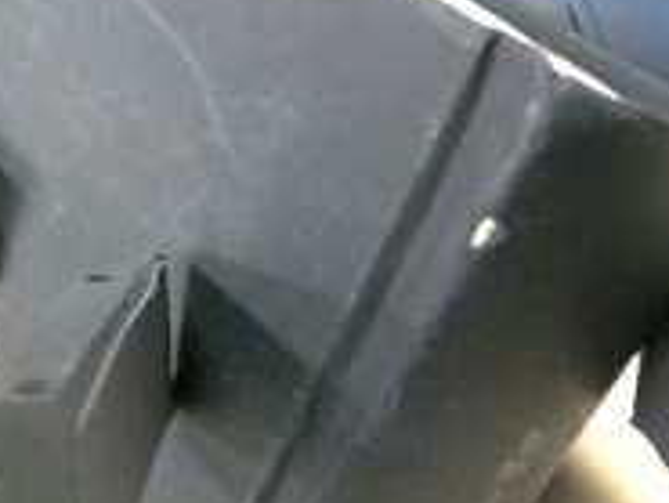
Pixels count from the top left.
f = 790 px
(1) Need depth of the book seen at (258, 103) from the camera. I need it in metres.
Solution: 0.091
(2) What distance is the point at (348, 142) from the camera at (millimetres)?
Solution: 84
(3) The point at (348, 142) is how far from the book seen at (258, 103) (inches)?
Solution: 0.5
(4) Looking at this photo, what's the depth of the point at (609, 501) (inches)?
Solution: 6.9
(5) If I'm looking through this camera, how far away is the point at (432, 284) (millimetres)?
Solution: 80
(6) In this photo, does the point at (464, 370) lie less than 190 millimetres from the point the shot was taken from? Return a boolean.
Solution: true
